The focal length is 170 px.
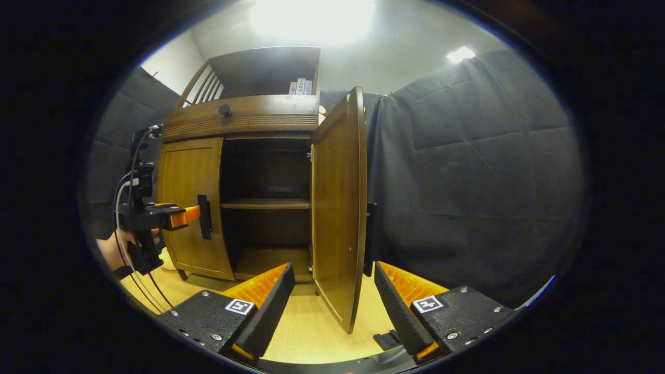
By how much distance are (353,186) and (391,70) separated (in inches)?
71.39

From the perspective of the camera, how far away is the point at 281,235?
80.3cm

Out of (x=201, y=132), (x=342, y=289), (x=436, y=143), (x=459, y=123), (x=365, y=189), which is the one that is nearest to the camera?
(x=365, y=189)

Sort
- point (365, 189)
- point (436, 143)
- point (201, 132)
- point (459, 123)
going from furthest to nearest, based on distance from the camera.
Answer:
1. point (436, 143)
2. point (459, 123)
3. point (201, 132)
4. point (365, 189)

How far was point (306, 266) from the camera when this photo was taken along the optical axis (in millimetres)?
576

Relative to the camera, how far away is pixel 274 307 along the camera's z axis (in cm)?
8.3

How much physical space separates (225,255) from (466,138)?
1.08 metres

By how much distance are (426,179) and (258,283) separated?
0.86 m

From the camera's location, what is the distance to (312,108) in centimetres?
45.1

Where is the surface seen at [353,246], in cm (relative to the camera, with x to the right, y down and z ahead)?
(2.6, 8.5, 21.2)

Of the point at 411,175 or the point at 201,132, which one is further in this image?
the point at 411,175

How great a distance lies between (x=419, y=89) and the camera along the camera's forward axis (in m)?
0.80

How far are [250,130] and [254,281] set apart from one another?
0.45m

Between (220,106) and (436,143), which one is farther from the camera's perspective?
(436,143)

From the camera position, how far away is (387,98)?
43.76 inches

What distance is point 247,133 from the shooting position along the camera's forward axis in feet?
1.34

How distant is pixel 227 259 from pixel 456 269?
906 mm

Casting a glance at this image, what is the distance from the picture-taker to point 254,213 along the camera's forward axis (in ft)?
2.51

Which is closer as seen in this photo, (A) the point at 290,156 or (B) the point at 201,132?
(B) the point at 201,132

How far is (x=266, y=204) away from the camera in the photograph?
0.43m

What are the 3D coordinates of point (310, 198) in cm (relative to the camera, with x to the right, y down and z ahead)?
(-6.4, 2.3, 46.4)

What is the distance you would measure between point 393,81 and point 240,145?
1.57 metres

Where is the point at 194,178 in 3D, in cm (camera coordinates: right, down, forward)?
(-41.2, -4.2, 36.7)
